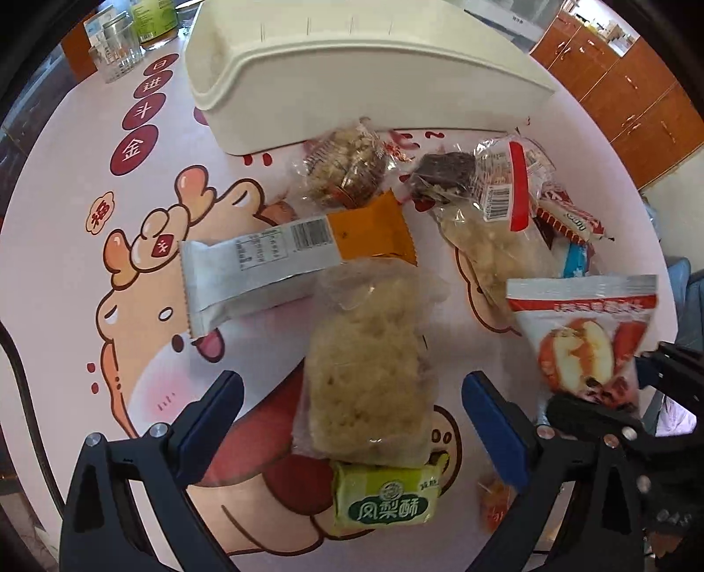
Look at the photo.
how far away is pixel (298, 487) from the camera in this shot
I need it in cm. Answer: 12.5 cm
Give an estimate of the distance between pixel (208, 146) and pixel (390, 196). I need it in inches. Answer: 5.8 in
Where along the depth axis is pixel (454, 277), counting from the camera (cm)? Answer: 16.7 cm
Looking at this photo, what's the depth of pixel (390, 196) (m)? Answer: 0.153 m
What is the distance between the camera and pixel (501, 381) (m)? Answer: 0.156 m
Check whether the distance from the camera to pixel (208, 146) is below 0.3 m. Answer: yes
